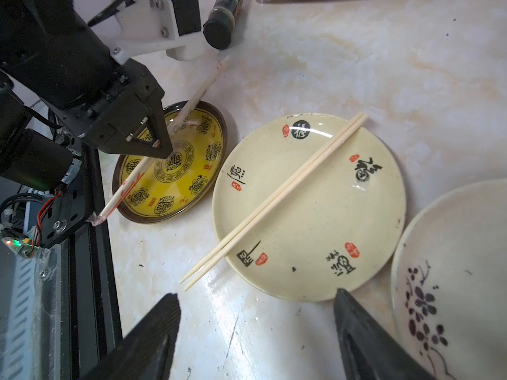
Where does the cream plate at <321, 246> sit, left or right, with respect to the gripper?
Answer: right
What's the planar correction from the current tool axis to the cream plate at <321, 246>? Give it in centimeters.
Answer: 5.0 cm right, then 2.7 cm down
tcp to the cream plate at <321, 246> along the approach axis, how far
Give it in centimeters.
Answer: approx. 6.5 cm
